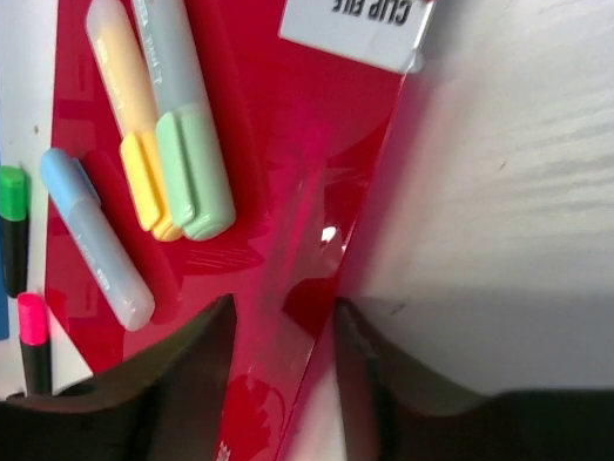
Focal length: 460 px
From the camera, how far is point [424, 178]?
125mm
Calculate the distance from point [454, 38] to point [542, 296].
67mm
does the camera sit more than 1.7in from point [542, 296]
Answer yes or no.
Yes
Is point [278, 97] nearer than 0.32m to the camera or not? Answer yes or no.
Yes
